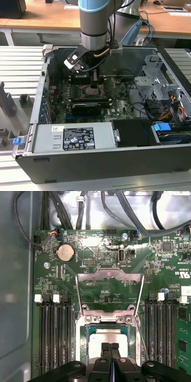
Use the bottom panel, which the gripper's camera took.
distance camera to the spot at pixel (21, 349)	6.7 in.
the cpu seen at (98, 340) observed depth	6.9 in.
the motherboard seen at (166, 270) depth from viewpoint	7.4 in.
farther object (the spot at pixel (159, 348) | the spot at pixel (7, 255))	The spot at pixel (159, 348).
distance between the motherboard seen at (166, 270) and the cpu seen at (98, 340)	4.5 in.
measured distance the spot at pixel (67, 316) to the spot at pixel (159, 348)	4.5 in.
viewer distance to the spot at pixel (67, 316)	7.4 in.
